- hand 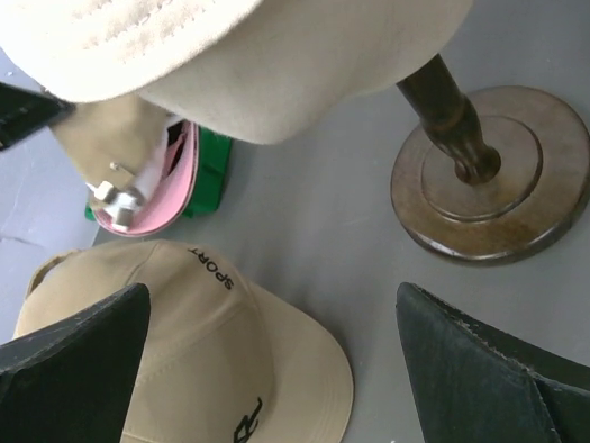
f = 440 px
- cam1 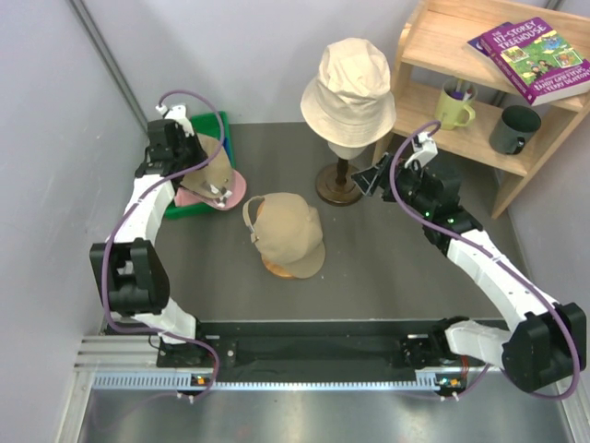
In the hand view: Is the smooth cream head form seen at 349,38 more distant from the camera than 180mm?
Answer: No.
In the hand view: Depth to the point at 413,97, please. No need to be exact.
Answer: Maybe 264mm.
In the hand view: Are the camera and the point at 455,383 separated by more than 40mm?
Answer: Yes.
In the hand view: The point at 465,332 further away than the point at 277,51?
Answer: No.
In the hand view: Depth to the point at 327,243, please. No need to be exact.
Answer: Approximately 450mm.
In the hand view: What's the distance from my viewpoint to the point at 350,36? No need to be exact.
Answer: Close to 139mm.
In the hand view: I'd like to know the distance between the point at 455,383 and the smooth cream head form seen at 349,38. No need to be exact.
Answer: Looks like 105mm.
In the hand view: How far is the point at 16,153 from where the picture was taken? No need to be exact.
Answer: That's 716mm.
